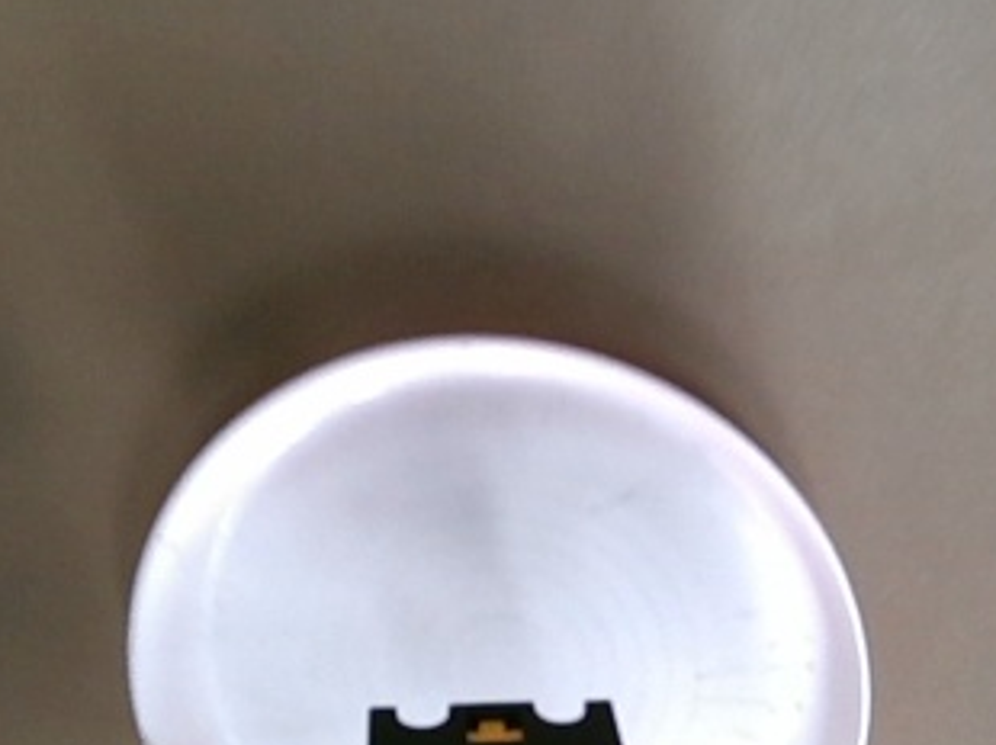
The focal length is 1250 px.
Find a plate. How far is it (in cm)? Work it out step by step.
Position in the image: (444, 521)
Edges: (134, 607), (864, 666)
Apparent size = √((864 − 134)² + (666 − 607)²) = 732 px
Real size ≈ 18.3 cm
Distance = focal length × real size / apparent size = 1250 × 18.3 / 732 = 31.2 cm
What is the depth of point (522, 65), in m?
0.280
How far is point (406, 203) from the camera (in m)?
0.292
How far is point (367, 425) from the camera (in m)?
0.304
